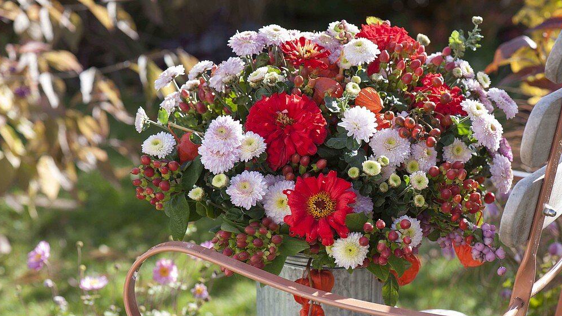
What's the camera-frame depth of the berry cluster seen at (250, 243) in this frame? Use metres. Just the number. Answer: 1.26
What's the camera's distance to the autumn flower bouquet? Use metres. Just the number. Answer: 1.29
